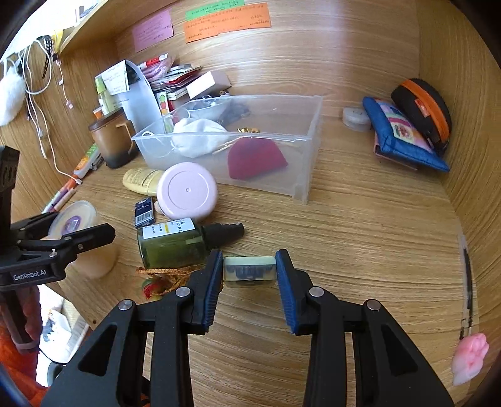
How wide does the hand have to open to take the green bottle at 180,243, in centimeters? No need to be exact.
4 centimeters

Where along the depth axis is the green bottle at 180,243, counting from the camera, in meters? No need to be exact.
0.14 meters

